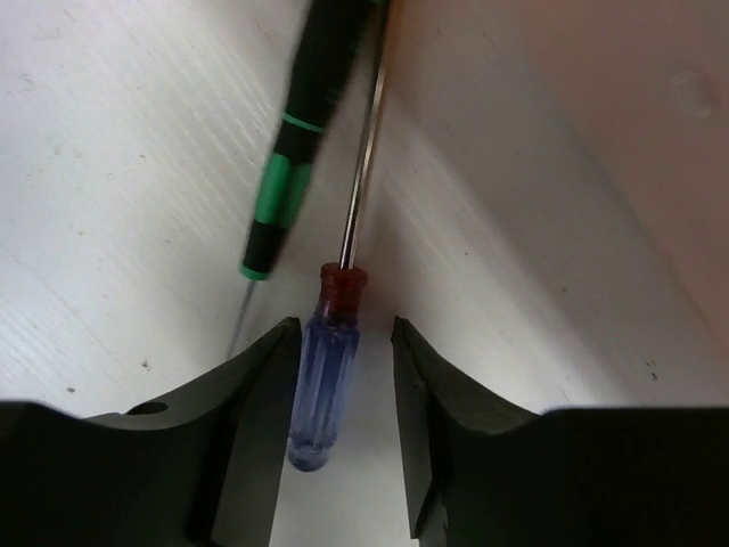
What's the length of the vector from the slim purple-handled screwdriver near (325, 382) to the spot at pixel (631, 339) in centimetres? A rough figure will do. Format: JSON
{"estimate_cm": 10}
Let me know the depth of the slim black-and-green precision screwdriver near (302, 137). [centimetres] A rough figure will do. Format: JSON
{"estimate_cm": 12}
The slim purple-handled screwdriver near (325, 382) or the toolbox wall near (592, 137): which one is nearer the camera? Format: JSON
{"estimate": "toolbox wall"}
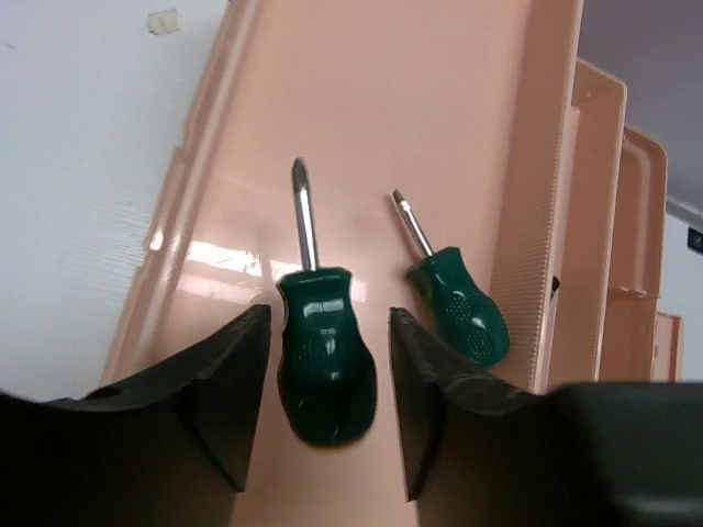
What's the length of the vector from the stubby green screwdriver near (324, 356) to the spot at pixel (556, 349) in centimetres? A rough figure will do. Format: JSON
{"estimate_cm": 24}
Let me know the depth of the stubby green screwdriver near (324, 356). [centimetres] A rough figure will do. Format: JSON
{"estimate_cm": 14}
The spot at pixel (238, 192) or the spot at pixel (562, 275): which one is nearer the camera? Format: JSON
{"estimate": "spot at pixel (238, 192)"}
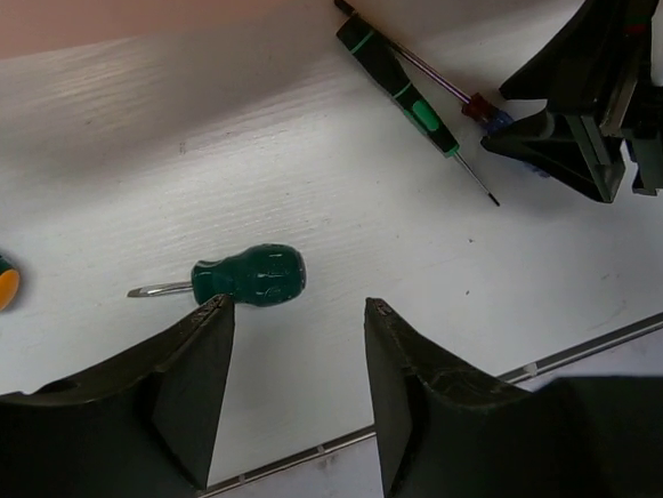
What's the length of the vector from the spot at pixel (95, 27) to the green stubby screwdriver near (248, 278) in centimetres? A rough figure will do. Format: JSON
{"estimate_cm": 15}
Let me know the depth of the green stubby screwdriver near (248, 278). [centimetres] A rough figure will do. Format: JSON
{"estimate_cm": 24}
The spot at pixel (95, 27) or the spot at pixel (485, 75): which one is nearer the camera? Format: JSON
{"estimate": "spot at pixel (95, 27)"}
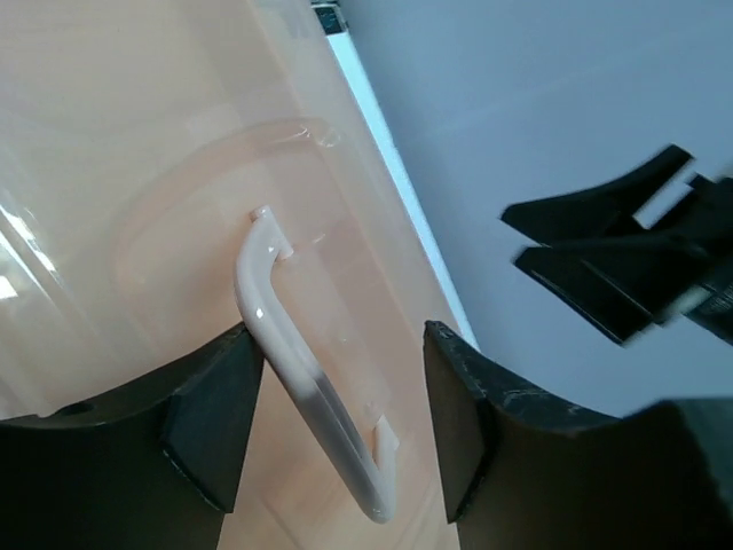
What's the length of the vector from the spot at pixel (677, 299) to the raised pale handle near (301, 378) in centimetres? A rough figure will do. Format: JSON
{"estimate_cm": 23}
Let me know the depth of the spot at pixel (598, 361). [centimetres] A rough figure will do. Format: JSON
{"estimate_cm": 73}
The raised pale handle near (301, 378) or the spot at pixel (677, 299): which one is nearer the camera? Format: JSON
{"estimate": "raised pale handle near (301, 378)"}
